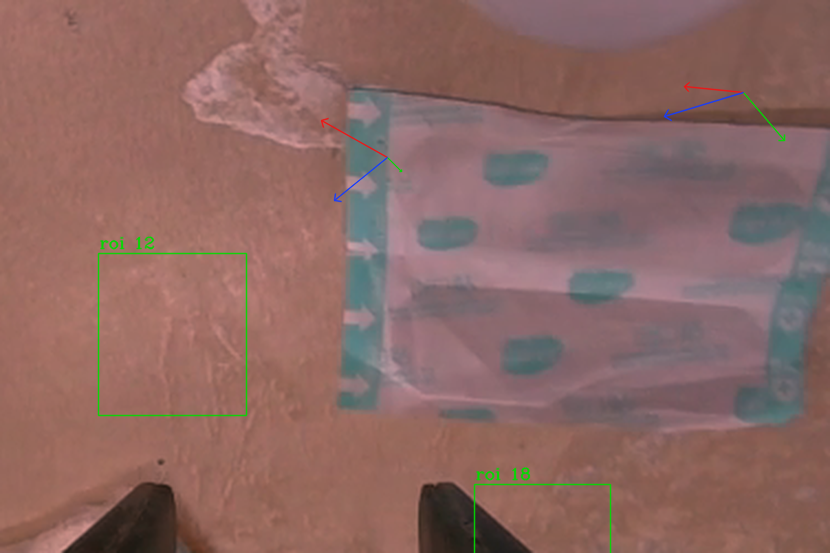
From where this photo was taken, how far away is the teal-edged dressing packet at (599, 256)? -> 7.1 inches
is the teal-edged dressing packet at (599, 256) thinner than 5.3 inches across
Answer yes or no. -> Yes
